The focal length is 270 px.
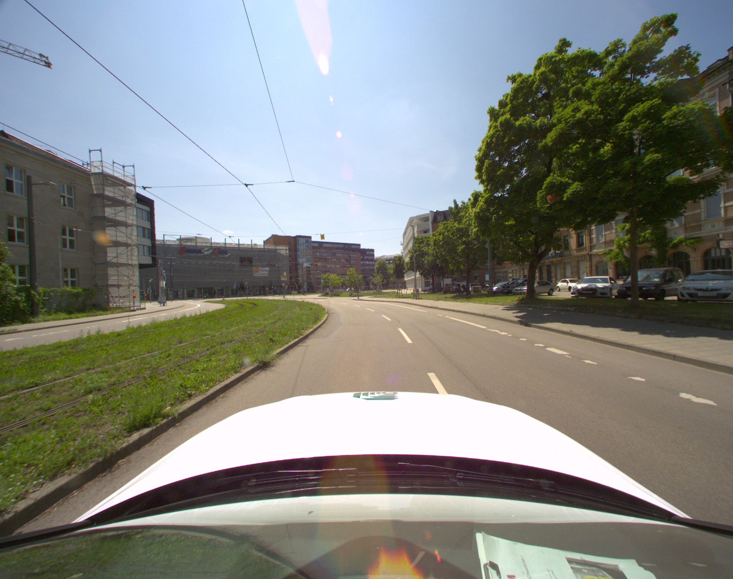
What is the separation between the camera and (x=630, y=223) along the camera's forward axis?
10.6m

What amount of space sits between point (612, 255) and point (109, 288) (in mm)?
49567

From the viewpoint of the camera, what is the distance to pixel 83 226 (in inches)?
953

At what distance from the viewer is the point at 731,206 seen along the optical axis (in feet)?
65.0

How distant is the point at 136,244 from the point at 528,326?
114 ft

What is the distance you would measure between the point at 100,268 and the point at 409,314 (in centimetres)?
2794

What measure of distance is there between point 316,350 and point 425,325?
5.83 meters

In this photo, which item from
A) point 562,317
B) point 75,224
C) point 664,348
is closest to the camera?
point 664,348

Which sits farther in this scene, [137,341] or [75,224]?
[75,224]

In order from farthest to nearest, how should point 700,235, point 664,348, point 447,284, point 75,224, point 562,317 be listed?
point 447,284 > point 75,224 > point 700,235 > point 562,317 > point 664,348

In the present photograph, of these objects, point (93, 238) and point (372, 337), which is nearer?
point (372, 337)

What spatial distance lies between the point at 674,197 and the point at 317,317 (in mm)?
14422

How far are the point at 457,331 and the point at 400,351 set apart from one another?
3.97 metres

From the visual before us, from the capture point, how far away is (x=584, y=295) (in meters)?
16.6

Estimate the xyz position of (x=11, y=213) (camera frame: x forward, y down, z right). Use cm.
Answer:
(1946, -524, -2558)

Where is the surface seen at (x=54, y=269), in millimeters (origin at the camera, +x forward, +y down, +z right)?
(21929, -1486, -25380)

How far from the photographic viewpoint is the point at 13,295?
1525 centimetres

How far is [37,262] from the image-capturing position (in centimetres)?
2084

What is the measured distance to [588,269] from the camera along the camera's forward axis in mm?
33267

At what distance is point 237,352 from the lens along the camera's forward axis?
6006 mm

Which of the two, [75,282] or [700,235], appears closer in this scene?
[700,235]

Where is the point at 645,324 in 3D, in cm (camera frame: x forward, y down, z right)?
(843, 111, 841)

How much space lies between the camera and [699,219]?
21.8 meters
